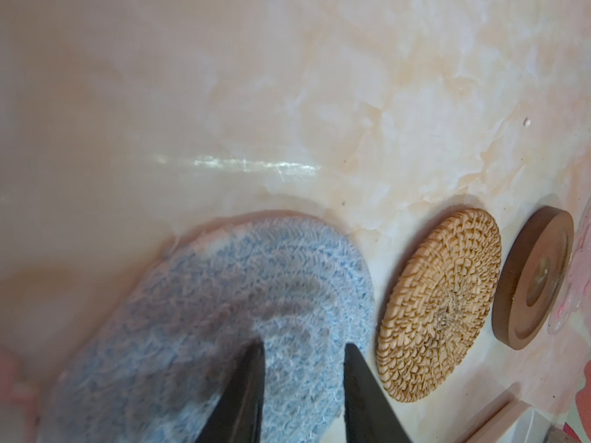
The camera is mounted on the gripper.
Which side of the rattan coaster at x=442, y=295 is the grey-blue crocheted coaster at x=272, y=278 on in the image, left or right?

left

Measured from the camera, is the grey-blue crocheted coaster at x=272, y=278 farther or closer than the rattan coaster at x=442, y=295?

closer

